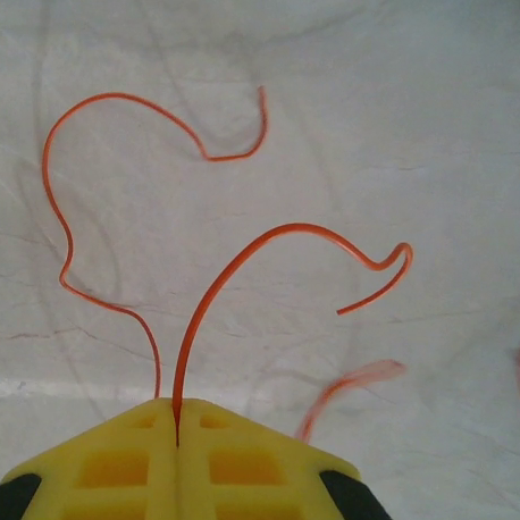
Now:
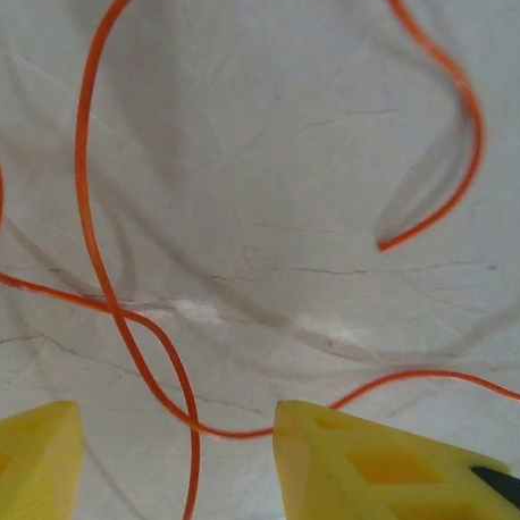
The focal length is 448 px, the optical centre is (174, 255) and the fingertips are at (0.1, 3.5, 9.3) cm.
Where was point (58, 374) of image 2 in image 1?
[84, 351]
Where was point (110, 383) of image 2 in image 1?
[112, 355]
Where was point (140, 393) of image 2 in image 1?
[128, 361]
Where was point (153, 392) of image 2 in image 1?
[137, 361]
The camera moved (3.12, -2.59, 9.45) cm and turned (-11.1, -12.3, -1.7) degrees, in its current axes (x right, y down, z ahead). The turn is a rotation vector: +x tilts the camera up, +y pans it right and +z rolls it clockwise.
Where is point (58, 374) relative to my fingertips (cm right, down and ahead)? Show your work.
Same point in image 1: (84, 351)
Lens distortion: small
Without the rotation = (84, 351) rotated by (11.1, 12.3, 1.7) degrees = (181, 260)
Parallax in x = 181 - 58 = 123 px
Pixels from centre = 181 - 174 = 7 px
Depth = (focal length * move right - pixels from centre * move ahead) / parallax = (448 * 3.12 - 7 * 9.45) / 123 = (1397.76 - 66.15) / 123 = 1331.61 / 123 = 10.8 cm
Right of the camera = (x - centre x) * depth / focal length = (58 - 174) * 10.8 / 448 = -2.8 cm
Down from the camera = (y - centre y) * depth / focal length = (374 - 255) * 10.8 / 448 = 2.9 cm
Offset = (right, down, depth) - fingertips = (-2.8, 2.9, 10.8) - (0.1, 3.5, 9.3) = (-2.9, -0.6, 1.5) cm
Between the fingers? no
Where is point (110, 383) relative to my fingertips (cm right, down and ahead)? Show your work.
Same point in image 1: (112, 355)
Lens distortion: small
Without the rotation = (112, 355) rotated by (11.1, 12.3, 1.7) degrees = (208, 266)
Parallax in y = 266 - 383 = -117 px
Pixels from centre = 266 - 255 = 11 px
Depth = (focal length * move down - pixels from centre * move ahead) / parallax = (448 * (-2.59) - 11 * 9.45) / (-117) = (-1160.32 - 103.95) / (-117) = -1264.27 / (-117) = 10.8 cm
Right of the camera = (x - centre x) * depth / focal length = (110 - 174) * 10.8 / 448 = -1.5 cm
Down from the camera = (y - centre y) * depth / focal length = (383 - 255) * 10.8 / 448 = 3.1 cm
Offset = (right, down, depth) - fingertips = (-1.5, 3.1, 10.8) - (0.1, 3.5, 9.3) = (-1.6, -0.4, 1.5) cm
Between the fingers? no
